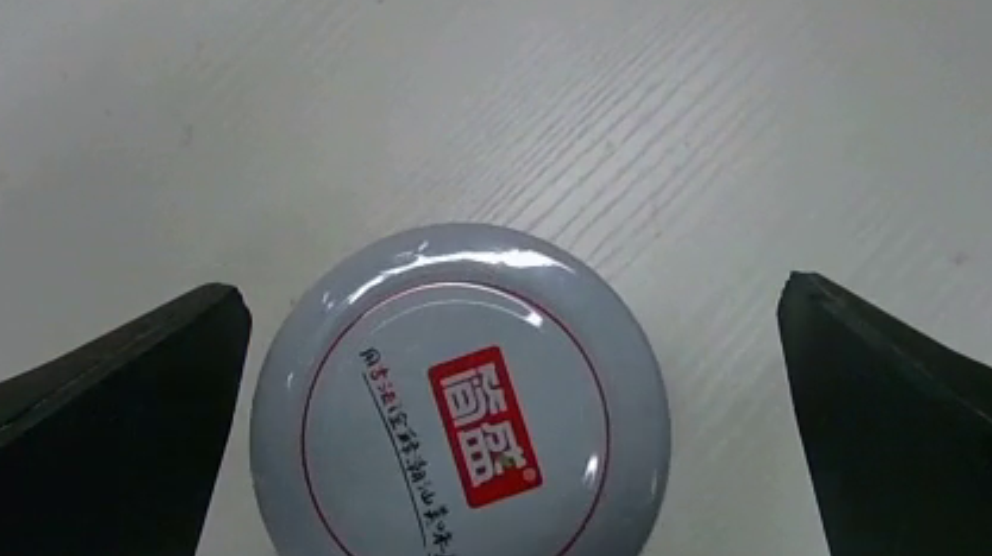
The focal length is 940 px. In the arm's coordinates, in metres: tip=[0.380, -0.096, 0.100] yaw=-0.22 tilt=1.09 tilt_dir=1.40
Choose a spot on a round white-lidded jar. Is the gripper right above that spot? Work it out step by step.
Round white-lidded jar: pixel (460, 409)
Going straight down, the gripper lands at: (509, 300)
Offset right in the picture: about -0.005 m
Offset up in the picture: about -0.016 m
Picture right, in the arm's axes = (cos(yaw), sin(yaw)) = (cos(-0.22), sin(-0.22)) = (0.976, -0.218)
Picture up, in the arm's axes = (-sin(yaw), cos(yaw)) = (0.218, 0.976)
Move = offset right * picture right + offset up * picture up = -0.005 * (0.976, -0.218) + (-0.016) * (0.218, 0.976) = (-0.008, -0.015) m
Goal = tip + move = (0.380, -0.096) + (-0.008, -0.015) = (0.372, -0.111) m
Distance to move = sqrt((-0.008)^2 + (-0.015)^2) = 0.017 m
Lined up (within 0.02 m)? 0.017 < 0.02, so yes
